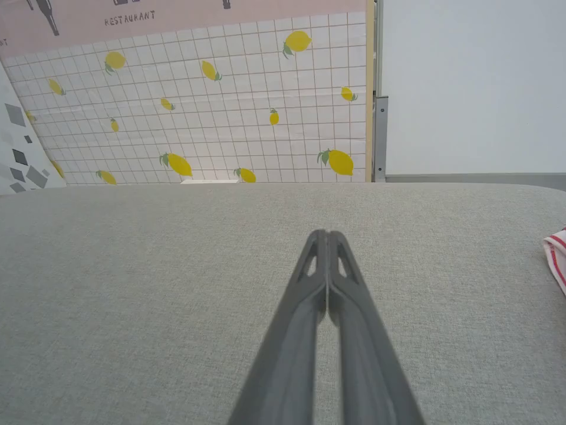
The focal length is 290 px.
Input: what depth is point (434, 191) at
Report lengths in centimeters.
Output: 39.8 cm
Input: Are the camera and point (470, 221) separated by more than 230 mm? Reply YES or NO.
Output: YES
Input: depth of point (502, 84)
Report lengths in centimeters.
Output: 84.8 cm
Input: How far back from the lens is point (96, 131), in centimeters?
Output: 114.4 cm
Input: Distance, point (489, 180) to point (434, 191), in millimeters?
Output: 839 mm
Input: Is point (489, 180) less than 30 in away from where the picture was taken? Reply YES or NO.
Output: NO
